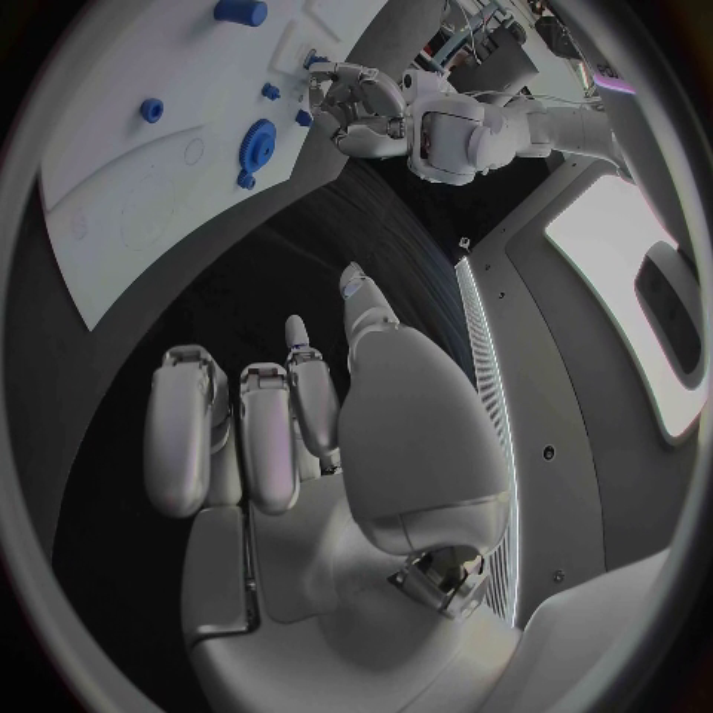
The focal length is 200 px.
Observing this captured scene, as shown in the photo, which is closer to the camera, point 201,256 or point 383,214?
point 201,256

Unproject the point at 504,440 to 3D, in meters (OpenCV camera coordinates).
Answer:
(1.025, 0.450, 1.064)

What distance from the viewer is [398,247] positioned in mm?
1601

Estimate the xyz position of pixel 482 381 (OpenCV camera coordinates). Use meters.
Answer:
(1.101, 0.165, 1.469)

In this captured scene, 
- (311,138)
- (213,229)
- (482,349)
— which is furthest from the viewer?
(482,349)

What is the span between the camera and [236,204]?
24.9cm

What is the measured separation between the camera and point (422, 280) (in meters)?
1.62

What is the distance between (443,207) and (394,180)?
2.471ft

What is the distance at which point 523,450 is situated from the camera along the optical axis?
92.6 cm

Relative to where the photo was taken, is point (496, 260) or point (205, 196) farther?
point (496, 260)

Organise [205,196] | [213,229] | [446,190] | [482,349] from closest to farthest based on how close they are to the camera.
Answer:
[205,196] → [213,229] → [482,349] → [446,190]

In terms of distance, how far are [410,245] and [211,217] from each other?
1.95 metres

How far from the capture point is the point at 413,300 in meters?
1.34

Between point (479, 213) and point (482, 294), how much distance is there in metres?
1.15

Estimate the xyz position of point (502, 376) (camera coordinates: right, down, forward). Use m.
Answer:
(1.205, 0.128, 1.320)

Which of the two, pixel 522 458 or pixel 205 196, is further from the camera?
pixel 522 458

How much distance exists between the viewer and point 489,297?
185.3 centimetres

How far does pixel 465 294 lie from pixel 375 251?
1.64 m

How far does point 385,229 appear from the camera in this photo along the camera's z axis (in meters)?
1.60

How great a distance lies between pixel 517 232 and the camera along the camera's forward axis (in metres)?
1.79

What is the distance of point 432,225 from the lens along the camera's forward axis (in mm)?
2519

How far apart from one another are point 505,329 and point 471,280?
1.01 m

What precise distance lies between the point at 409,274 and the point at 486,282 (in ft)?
4.18
